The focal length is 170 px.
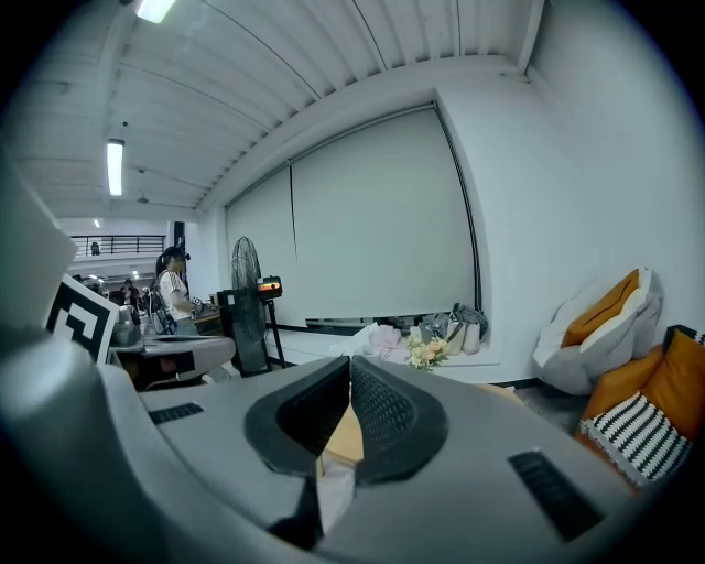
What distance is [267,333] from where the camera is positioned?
1838mm

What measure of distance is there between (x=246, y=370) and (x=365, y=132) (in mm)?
2566

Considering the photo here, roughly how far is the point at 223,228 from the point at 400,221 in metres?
2.571

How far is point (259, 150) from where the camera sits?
143.1 cm

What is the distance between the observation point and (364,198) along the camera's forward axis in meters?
1.267

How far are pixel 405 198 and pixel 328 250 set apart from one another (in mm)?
766

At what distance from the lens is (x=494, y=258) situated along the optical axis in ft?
2.607

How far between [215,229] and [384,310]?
2.646 meters

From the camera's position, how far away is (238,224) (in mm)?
1986

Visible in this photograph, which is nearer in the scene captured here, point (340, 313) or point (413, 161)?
point (413, 161)

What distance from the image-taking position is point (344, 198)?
4.377 feet

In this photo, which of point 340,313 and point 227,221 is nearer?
point 340,313

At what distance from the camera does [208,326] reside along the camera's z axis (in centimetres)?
172.9

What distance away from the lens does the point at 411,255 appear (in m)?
1.184

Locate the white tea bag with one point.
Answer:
(332, 491)

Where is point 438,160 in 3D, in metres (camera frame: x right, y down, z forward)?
(0.628, -0.910, 0.999)

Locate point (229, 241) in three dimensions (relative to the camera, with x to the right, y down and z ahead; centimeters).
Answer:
(-187.6, -61.1, 212.8)

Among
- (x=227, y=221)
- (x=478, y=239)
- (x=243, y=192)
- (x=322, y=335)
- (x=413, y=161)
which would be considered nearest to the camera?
(x=478, y=239)
